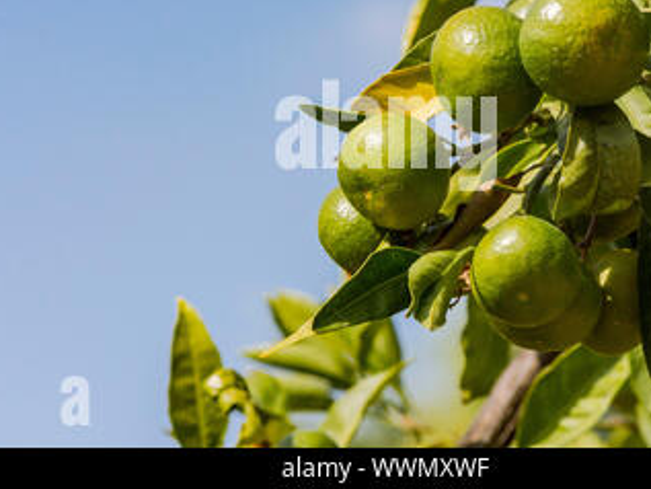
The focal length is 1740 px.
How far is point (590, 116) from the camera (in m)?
0.749
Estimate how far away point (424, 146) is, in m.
0.765
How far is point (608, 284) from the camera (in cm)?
81.4
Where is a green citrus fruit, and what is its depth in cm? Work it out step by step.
Pixel: (584, 42)
Endpoints: (524, 19), (643, 64)
Size in the image = √((643 - 524)² + (64 - 19)²) = 127 px
True size ≈ 5.4 cm
Depth = focal length · true size / size in the image = 1740 · 5.4 / 127 = 74.0 cm
